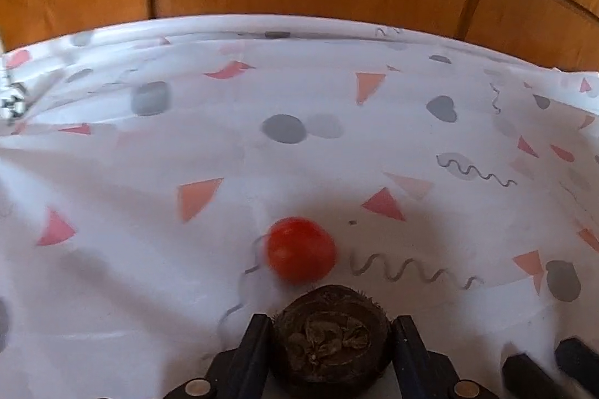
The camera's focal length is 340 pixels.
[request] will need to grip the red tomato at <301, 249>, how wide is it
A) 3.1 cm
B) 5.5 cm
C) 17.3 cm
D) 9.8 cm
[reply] A) 3.1 cm
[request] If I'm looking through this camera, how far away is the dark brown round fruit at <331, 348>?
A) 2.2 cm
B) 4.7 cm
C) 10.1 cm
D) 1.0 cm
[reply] C) 10.1 cm
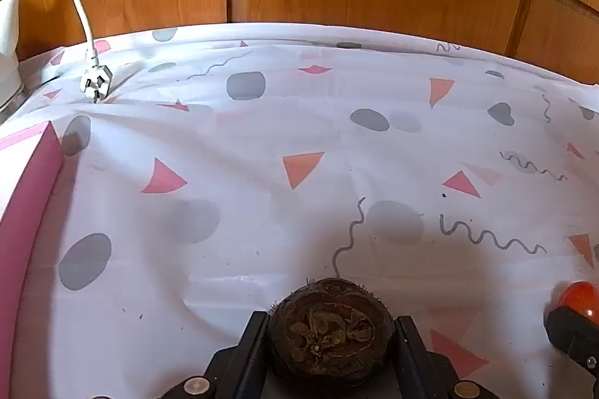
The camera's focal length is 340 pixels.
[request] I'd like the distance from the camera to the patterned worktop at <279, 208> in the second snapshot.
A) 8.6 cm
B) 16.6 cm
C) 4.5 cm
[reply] B) 16.6 cm
